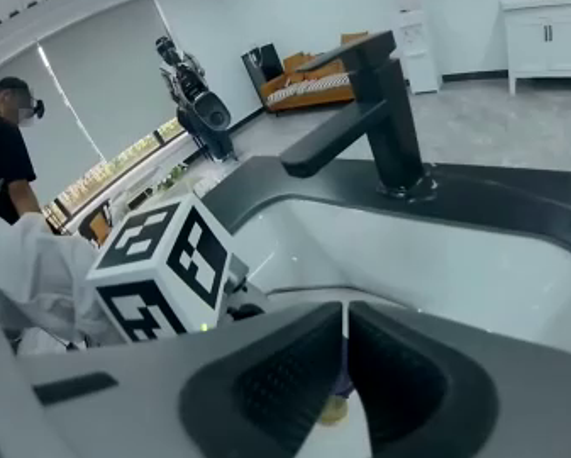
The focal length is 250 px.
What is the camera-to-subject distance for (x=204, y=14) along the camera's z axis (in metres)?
3.14

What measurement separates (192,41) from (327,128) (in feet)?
14.27

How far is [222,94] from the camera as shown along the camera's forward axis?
3.79 meters

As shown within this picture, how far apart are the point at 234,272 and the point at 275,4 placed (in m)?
3.94

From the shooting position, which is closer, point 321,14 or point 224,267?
point 224,267

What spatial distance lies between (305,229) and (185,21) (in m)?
4.37

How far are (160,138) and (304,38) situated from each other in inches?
100.01

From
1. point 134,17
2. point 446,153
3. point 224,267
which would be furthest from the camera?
point 134,17

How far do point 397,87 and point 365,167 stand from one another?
0.16m

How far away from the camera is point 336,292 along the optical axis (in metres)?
0.40

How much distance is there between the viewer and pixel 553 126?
1.01 metres

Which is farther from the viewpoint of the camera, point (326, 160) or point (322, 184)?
point (322, 184)

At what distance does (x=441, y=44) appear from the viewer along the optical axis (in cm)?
185.5

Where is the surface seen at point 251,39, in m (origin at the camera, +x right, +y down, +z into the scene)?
(-0.677, -2.934, 3.418)

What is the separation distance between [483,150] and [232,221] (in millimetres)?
1630

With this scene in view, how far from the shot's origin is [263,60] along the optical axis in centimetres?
331.6

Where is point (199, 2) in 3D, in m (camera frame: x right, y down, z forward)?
(-1.551, -3.357, 3.032)

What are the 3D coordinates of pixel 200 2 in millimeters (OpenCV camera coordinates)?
(-1529, -3371, 3045)

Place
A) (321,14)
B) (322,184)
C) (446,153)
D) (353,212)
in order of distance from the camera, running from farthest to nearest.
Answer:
(321,14) > (446,153) > (322,184) > (353,212)

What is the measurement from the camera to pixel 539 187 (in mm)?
184

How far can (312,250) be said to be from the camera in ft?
1.38

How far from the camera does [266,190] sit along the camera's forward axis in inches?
17.98

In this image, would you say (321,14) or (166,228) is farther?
(321,14)
